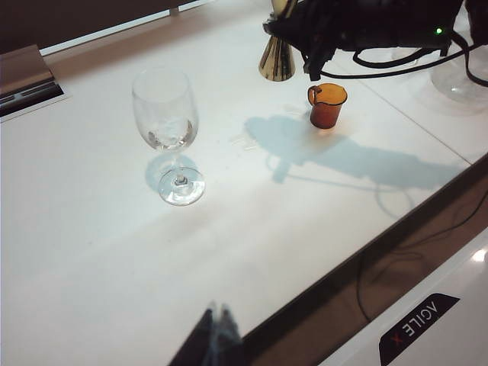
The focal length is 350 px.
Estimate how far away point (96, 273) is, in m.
0.47
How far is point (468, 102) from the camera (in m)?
0.70
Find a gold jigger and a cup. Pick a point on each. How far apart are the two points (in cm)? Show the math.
Gold jigger: at (277, 65), depth ≈ 46.0 cm
Cup: at (328, 97), depth ≈ 62.3 cm
Offset in the image plane ≈ 10.4 cm
Depth offset = 62.3 - 46.0 = 16.3 cm
Straight-line distance = √(offset in the image plane² + depth offset²) = √(10.4² + 16.3²) = 19.3 cm
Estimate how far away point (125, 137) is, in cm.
61.7
